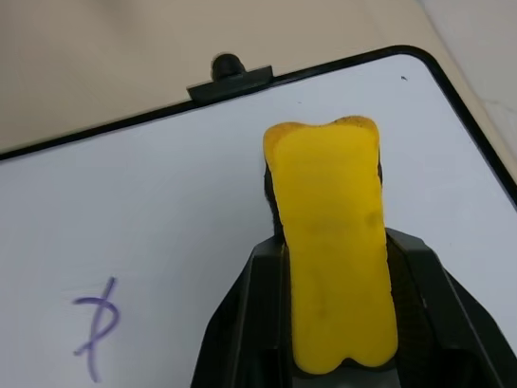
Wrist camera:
Before I do anything, I need to know how wide the eraser is. (Unit: mm) Format: JSON -> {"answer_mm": 23}
Along its longest axis, how long is the eraser in mm? Format: JSON -> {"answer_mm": 60}
Give me the range from the camera to the eraser. (Unit: mm) Format: JSON -> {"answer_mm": 88}
